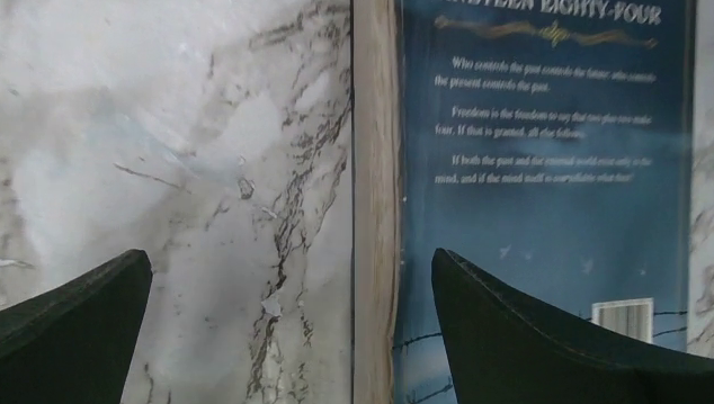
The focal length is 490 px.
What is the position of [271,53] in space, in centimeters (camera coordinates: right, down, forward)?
(-3.1, -5.3, 17.3)

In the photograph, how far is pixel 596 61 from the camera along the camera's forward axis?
193 mm

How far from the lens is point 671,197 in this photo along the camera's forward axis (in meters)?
0.212

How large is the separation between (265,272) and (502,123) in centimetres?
10.2

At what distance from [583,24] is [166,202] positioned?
0.549ft

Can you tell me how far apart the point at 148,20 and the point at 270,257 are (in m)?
0.092

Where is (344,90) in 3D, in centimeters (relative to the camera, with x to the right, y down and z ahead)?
(-0.5, -4.2, 18.2)

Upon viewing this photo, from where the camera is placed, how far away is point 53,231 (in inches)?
6.00

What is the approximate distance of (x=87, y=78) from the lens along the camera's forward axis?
0.503 ft

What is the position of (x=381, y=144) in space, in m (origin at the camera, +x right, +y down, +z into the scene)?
(0.008, -0.019, 0.164)

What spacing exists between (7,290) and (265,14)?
5.03 inches

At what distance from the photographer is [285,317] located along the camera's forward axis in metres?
0.179

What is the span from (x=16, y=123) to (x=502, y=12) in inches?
6.67

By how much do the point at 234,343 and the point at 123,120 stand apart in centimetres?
8.7

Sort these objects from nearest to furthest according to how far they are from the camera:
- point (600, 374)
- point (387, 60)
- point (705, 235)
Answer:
point (600, 374), point (387, 60), point (705, 235)

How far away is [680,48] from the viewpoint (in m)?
0.209

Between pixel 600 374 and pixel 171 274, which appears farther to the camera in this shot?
pixel 171 274

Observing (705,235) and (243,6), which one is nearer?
(243,6)

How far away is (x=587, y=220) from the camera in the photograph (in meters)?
0.196

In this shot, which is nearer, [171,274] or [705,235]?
[171,274]

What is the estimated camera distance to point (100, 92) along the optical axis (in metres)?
0.155

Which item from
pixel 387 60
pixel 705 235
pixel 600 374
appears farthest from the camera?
pixel 705 235

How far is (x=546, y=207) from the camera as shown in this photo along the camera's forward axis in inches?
7.46
